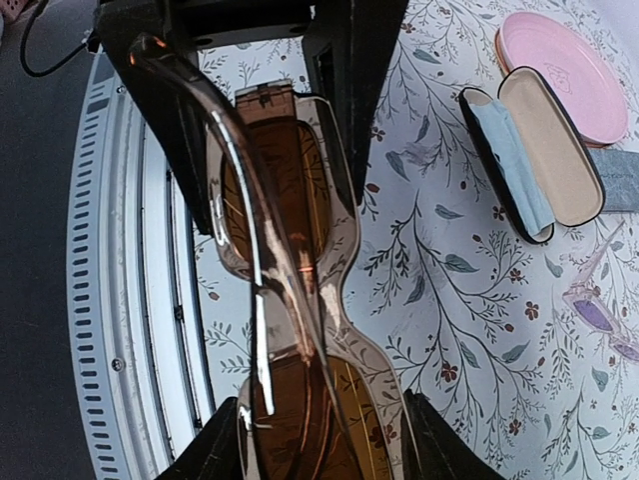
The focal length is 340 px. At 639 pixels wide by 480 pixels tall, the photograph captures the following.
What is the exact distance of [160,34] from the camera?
71 mm

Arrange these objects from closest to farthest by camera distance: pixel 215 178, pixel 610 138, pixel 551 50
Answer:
pixel 215 178
pixel 610 138
pixel 551 50

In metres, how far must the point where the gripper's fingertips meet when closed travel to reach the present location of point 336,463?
0.023

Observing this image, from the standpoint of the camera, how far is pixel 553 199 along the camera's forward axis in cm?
26.6

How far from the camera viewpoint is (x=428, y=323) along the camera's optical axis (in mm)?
254

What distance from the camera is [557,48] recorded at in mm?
325

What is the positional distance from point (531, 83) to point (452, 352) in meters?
0.257

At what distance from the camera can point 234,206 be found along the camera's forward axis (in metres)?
0.097

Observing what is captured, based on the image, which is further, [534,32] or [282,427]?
[534,32]

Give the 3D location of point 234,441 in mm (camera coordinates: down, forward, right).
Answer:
(48, 68, -20)

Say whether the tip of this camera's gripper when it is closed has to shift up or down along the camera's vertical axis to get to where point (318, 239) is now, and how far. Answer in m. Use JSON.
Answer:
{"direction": "up", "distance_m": 0.052}

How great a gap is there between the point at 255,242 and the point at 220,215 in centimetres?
2.0

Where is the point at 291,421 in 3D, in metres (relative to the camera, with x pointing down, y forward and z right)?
(0.044, 0.074, -0.007)

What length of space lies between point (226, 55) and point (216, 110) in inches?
11.63

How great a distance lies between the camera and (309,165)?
3.90 inches

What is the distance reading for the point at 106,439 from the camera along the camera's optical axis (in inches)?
8.46

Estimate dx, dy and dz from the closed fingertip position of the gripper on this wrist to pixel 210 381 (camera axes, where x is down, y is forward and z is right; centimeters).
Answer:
(5.7, 14.3, -8.6)

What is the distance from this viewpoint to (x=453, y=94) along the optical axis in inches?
12.32

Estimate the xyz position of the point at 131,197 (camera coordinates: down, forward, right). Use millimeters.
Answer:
(-36, 271, -170)

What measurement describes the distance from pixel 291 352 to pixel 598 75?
0.503m

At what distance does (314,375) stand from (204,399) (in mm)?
199

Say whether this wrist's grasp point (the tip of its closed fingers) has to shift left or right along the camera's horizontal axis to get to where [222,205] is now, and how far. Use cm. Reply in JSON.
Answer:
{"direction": "left", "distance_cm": 3.1}

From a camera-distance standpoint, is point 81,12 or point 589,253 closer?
point 589,253

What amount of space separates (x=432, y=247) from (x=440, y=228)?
0.061ft

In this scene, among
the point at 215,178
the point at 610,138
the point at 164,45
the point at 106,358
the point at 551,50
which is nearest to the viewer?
the point at 164,45

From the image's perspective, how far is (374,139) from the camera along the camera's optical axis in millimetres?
294
